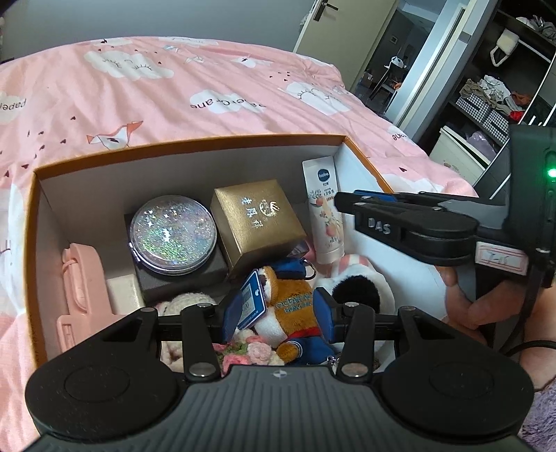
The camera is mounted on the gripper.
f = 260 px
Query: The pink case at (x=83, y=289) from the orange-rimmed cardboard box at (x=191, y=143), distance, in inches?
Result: 5.2 in
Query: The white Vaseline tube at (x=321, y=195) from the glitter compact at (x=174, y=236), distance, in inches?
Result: 6.1 in
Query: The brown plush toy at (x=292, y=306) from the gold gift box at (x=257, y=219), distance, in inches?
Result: 2.8 in
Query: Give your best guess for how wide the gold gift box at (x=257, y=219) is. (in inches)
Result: 2.5 in
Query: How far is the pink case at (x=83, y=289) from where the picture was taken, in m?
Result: 0.138 m
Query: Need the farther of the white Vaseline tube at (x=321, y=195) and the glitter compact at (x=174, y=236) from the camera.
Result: the white Vaseline tube
